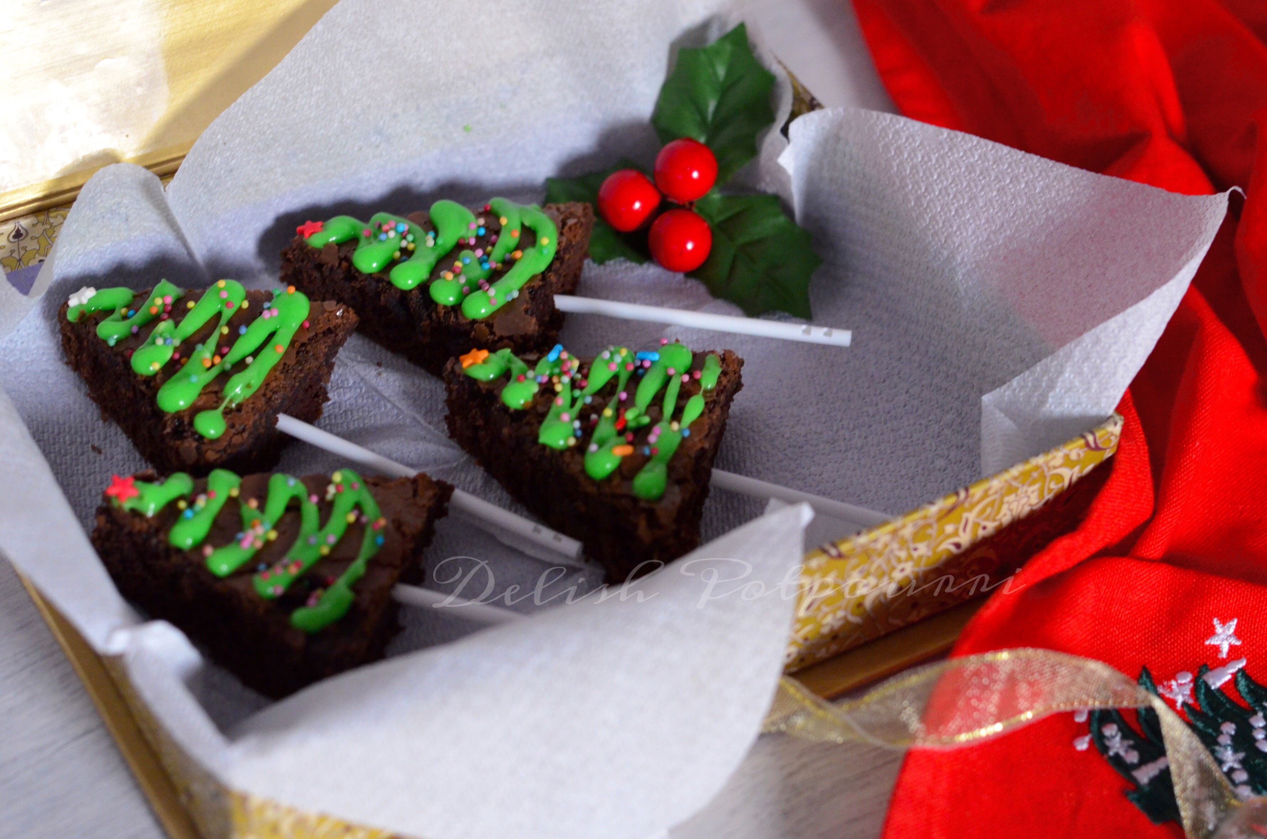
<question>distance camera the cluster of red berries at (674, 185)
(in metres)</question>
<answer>0.354</answer>
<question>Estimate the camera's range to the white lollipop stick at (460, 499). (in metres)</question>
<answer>0.301</answer>
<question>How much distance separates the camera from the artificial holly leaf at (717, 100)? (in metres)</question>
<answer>0.368</answer>
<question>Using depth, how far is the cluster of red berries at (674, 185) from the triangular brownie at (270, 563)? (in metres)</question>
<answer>0.140</answer>
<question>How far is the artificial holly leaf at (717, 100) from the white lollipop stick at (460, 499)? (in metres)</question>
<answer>0.132</answer>
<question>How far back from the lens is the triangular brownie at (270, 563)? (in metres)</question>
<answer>0.276</answer>
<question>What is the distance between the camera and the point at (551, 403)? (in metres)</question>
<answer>0.304</answer>
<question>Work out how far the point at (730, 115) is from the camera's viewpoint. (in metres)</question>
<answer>0.368</answer>
